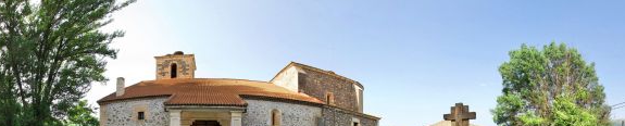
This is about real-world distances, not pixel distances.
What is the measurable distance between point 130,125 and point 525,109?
2507cm

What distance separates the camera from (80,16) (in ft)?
114

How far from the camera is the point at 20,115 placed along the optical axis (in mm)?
32905

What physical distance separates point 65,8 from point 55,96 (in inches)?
187

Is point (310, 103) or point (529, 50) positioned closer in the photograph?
point (310, 103)

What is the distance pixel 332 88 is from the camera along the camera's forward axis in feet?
131

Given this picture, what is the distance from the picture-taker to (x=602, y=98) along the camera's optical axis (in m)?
47.2

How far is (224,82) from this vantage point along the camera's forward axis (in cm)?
3353

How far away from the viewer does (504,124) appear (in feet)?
136

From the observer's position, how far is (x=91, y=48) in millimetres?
35266

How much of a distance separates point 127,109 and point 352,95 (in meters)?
16.6

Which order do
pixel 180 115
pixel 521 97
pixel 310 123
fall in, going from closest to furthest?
pixel 180 115 < pixel 310 123 < pixel 521 97

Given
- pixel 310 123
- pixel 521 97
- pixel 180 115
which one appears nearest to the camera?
pixel 180 115

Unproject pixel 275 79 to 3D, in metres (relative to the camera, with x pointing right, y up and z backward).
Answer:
(-2.25, -1.04, -39.20)

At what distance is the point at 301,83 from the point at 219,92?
747cm

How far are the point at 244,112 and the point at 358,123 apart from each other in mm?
13425

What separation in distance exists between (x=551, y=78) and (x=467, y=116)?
2821cm

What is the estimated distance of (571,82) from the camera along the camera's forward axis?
45.2 m

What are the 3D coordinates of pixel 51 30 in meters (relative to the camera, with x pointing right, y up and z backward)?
(-13.84, 1.69, -34.30)

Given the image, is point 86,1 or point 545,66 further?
point 545,66

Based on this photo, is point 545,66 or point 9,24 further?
point 545,66

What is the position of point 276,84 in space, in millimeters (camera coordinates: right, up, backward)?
(-2143, -1281, -38535)

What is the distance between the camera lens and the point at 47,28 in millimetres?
34024
